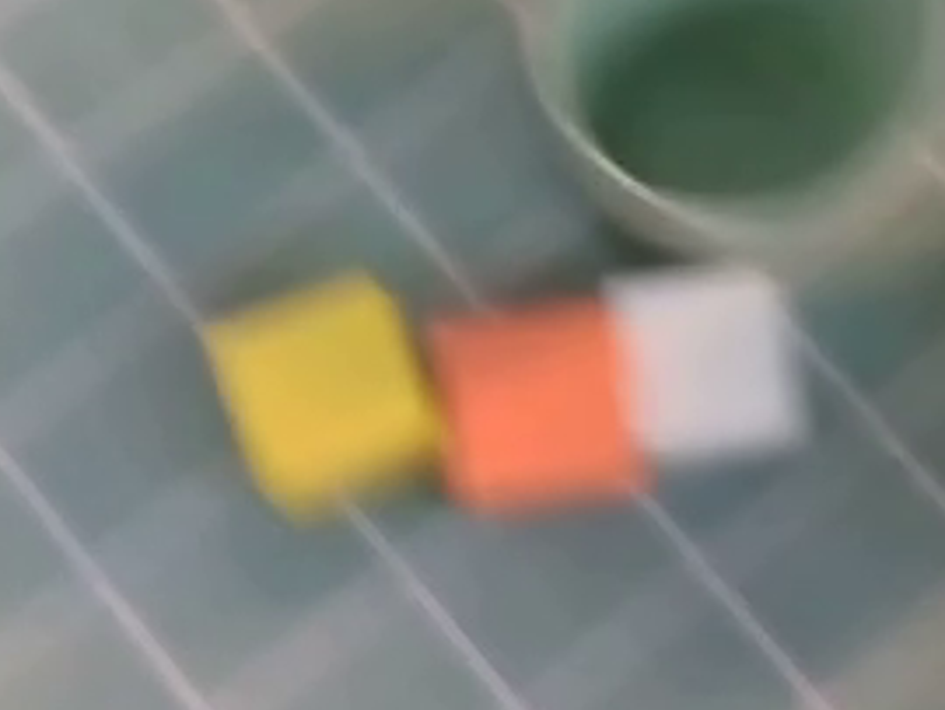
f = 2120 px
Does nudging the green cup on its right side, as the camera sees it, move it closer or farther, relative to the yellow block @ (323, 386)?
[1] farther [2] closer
2
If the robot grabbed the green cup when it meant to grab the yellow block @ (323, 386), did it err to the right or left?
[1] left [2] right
2
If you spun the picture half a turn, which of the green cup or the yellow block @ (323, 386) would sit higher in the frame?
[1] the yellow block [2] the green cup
1
